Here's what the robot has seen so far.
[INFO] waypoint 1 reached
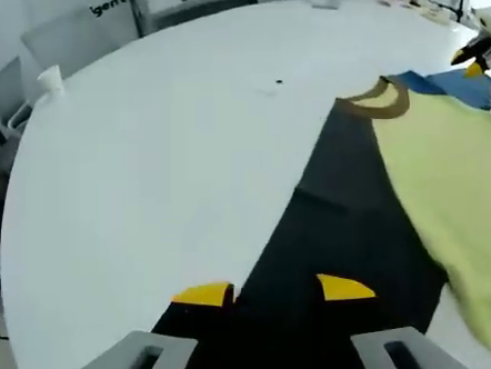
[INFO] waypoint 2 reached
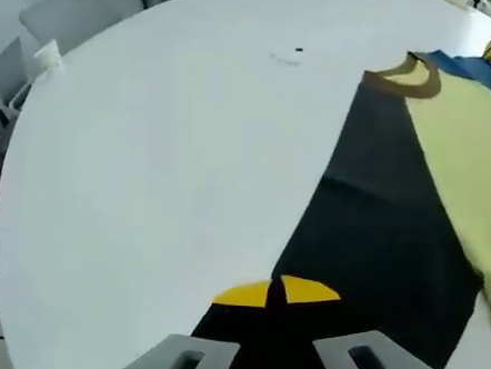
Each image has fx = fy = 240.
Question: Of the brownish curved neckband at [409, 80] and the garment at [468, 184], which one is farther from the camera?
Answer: The brownish curved neckband

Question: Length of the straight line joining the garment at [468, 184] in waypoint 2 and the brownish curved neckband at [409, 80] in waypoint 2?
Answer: 14.2 centimeters

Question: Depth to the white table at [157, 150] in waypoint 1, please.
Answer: 24.4 centimeters

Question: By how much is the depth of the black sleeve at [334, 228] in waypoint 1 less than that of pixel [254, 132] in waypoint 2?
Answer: 3.0 centimeters

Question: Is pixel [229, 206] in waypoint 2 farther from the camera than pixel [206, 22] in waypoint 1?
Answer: No

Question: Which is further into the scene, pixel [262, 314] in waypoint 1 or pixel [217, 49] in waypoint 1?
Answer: Pixel [217, 49] in waypoint 1

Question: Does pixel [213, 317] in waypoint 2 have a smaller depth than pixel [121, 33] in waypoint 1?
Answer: Yes

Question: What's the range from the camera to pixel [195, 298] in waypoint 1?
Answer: 8.5 centimeters

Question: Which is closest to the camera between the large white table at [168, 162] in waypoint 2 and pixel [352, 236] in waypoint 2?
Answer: Pixel [352, 236] in waypoint 2

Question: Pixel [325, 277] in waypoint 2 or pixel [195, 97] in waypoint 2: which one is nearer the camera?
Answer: Pixel [325, 277] in waypoint 2

